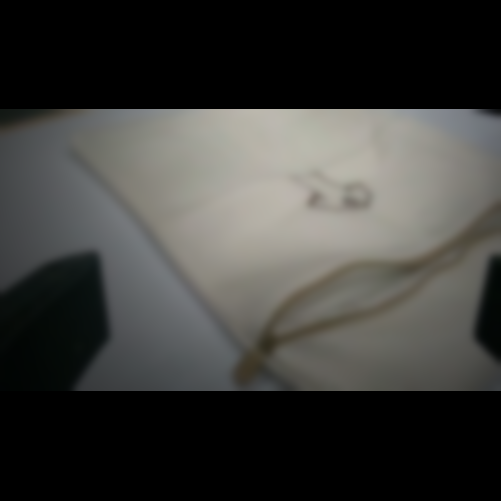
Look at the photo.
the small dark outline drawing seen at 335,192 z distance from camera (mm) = 297
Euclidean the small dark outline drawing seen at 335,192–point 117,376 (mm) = 204
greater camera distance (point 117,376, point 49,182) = point 49,182
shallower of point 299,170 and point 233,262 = point 233,262
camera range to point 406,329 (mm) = 200
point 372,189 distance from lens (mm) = 305
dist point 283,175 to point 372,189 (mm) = 73
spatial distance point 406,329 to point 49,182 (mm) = 299
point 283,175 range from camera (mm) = 315
